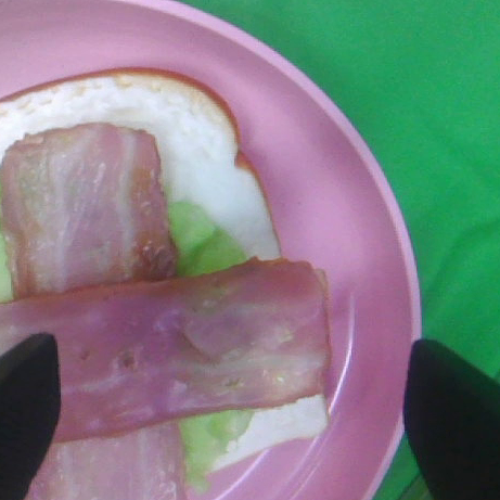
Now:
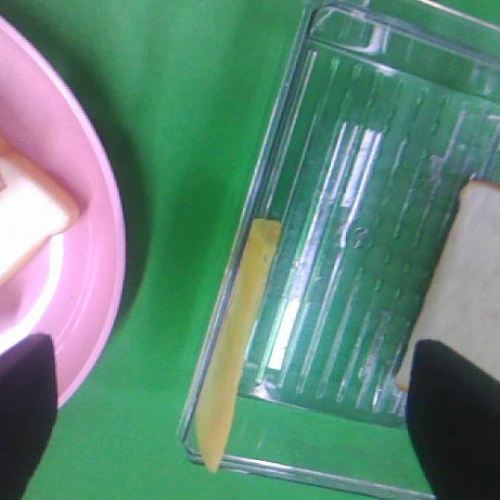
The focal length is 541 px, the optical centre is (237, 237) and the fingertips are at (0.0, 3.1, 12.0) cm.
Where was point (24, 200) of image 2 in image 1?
[309, 409]
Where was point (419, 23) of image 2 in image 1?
out of view
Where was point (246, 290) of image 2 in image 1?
out of view
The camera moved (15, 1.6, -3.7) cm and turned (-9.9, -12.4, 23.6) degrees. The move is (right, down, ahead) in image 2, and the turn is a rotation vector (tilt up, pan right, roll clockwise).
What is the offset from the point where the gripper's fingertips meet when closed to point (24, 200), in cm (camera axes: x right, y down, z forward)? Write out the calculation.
Same point in image 1: (309, 409)
Lens distortion: small
Without the rotation = (309, 409) rotated by (9.9, 12.4, -23.6) degrees = (473, 252)
Shift in x = 473 − 24 = 449 px
Pixels from centre = 473 − 237 = 236 px
Depth = (focal length × move right − pixels from centre × move ahead) / shift = (541 × 15 − 236 × (-3.7)) / 449 = (8115 − (-873.2)) / 449 = 8988.2 / 449 = 20.0 cm
Right of the camera = (x − centre x) × depth / focal length = (24 − 237) × 20.0 / 541 = -7.9 cm
Down from the camera = (y − centre y) × depth / focal length = (200 − 237) × 20.0 / 541 = -1.4 cm
Offset = (right, down, depth) − fingertips = (-7.9, -1.4, 20.0) − (0.0, 3.1, 12.0) = (-7.9, -4.5, 8.0) cm
If I closed now, would that point be between the fingertips? no
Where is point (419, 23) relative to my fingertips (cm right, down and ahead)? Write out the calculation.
Same point in image 1: out of view, so can't triangulate
Estimated depth ≈ 22.9 cm
Right of the camera ≈ 7.6 cm
Down from the camera ≈ -8.9 cm
Offset = (right, down, depth) − fingertips = (7.6, -8.9, 22.9) − (0.0, 3.1, 12.0) = (7.6, -12.0, 10.9) cm
If I closed now, would that point be between the fingertips? no
